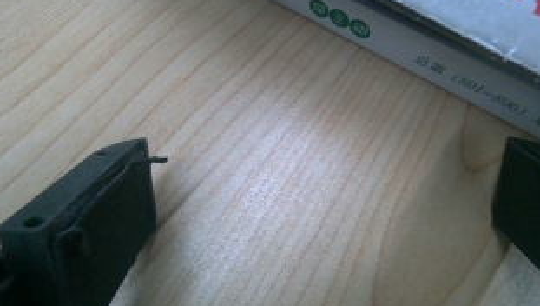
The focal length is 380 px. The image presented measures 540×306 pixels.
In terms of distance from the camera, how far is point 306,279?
0.307 feet

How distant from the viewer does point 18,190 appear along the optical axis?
105 millimetres

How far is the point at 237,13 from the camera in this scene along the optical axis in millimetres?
125

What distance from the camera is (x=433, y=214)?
9.8 cm

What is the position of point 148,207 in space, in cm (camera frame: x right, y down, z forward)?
(-2.7, 1.2, 8.7)

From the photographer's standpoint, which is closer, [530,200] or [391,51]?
[530,200]

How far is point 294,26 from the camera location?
12.2 cm

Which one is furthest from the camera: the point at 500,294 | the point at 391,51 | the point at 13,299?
the point at 391,51

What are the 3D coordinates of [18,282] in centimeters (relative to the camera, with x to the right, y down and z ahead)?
(-3.7, 1.9, 5.8)

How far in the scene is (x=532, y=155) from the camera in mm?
76

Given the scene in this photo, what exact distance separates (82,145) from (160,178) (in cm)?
2.6

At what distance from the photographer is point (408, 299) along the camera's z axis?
90 mm

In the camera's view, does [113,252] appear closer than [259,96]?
Yes

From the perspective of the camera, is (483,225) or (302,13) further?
(302,13)

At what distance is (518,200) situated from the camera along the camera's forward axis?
8.0cm

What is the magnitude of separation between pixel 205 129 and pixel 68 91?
0.148 ft

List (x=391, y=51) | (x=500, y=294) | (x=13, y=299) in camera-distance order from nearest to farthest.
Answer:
(x=13, y=299), (x=500, y=294), (x=391, y=51)

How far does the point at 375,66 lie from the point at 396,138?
0.025 meters

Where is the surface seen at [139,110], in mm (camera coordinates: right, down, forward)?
(-38, -13, 113)

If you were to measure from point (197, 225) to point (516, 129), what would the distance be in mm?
94

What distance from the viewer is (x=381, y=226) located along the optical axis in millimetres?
97

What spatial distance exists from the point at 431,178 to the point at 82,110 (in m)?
0.102
